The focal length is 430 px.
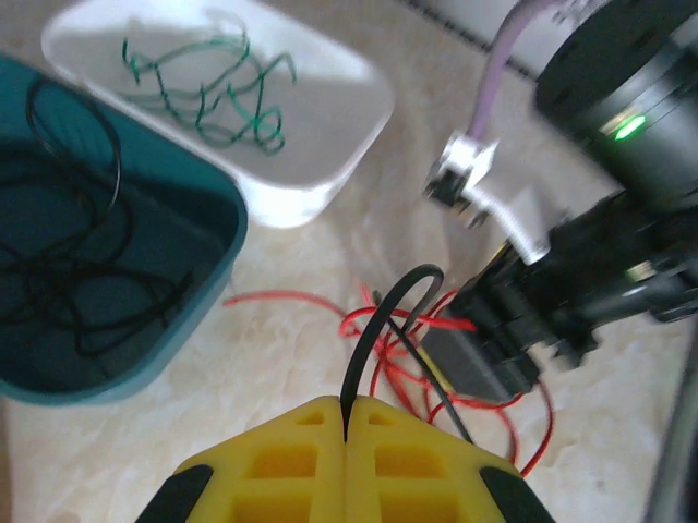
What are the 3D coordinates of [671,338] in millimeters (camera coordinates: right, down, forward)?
(280, 62, 360)

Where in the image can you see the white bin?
(317, 175)

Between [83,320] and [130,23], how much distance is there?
258 millimetres

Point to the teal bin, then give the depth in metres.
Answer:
[208, 233], 0.313 metres

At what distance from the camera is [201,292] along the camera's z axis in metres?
0.230

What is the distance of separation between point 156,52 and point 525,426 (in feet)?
1.427

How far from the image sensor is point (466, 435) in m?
0.279

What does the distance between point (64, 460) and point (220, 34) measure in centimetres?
36.4

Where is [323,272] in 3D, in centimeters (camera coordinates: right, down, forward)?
(-1.4, 0.6, 32.6)

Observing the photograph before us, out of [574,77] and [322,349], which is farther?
[322,349]

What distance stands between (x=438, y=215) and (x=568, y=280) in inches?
6.90

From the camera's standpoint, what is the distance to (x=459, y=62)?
1.602 feet

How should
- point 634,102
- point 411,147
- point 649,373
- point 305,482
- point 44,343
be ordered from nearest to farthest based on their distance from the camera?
point 305,482 < point 634,102 < point 44,343 < point 649,373 < point 411,147

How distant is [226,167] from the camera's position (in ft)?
0.893

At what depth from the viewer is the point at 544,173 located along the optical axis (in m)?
0.428

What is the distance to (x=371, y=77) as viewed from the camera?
0.352 meters

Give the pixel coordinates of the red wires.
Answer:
[382,353]

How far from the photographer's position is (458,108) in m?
0.449

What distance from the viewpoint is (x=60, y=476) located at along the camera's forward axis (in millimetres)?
234

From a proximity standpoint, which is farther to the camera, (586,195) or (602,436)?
(586,195)
